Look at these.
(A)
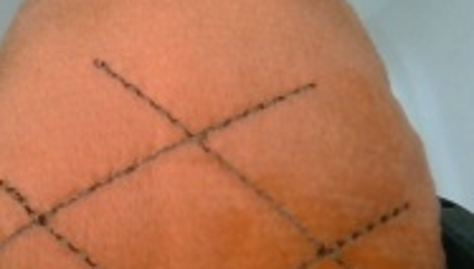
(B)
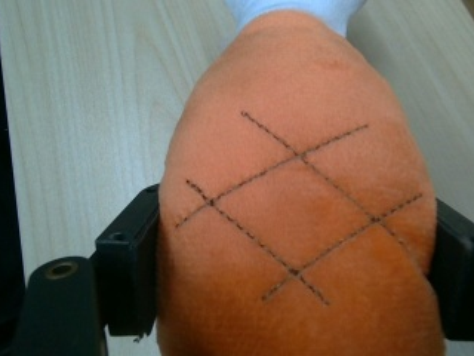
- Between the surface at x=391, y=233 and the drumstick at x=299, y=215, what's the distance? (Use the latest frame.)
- 0.020 m.
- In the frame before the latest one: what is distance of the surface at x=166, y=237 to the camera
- 0.065 m.
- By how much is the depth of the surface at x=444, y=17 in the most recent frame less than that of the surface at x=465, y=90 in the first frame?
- 0.130 m.
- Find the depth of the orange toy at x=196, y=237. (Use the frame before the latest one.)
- 0.066 m.
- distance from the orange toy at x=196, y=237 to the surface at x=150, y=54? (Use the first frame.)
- 0.023 m.
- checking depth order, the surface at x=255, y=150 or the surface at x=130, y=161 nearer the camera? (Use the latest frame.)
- The surface at x=255, y=150.
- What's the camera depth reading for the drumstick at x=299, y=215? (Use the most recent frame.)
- 0.065 m.
